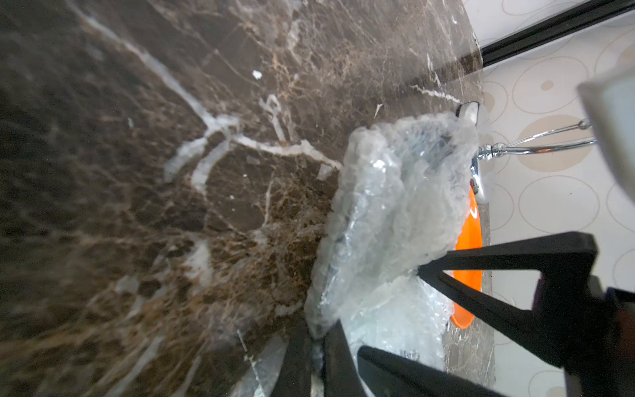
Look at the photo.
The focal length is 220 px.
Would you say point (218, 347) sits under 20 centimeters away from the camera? yep
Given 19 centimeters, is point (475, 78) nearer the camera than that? nope
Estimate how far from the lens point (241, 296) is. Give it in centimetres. roughly 8.9 centimeters
